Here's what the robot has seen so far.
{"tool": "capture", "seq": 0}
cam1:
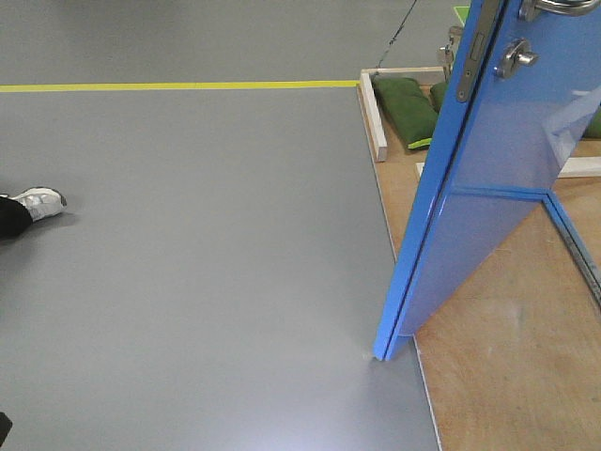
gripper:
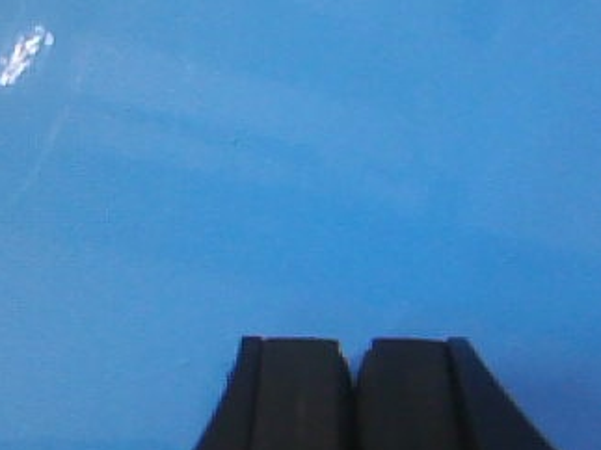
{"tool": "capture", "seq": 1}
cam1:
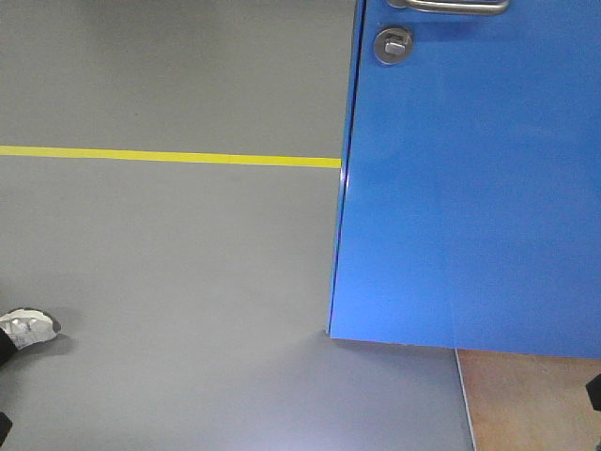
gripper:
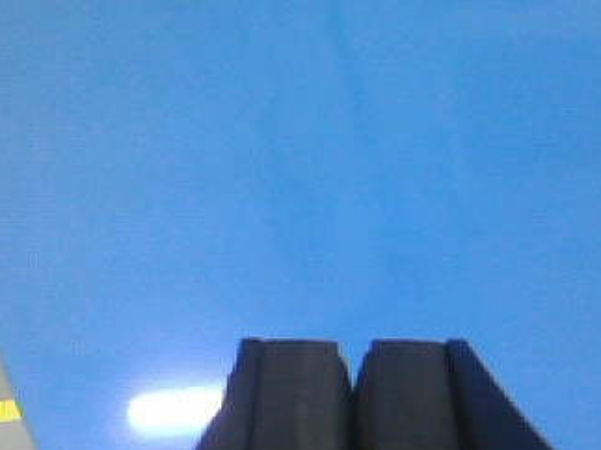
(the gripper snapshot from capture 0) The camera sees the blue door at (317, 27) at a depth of 170 millimeters.
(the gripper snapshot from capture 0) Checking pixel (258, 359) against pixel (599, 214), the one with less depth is pixel (258, 359).
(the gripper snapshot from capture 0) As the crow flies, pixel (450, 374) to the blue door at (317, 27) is 89 millimeters.
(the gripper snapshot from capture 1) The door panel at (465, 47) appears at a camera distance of 474 millimeters.
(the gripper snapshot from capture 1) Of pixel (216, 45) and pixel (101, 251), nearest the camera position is pixel (216, 45).
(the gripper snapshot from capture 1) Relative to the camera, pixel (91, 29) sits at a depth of 475 millimeters.
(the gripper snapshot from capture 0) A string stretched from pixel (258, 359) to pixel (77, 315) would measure 61 millimeters.
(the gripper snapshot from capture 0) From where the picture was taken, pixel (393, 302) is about 157 millimeters away.
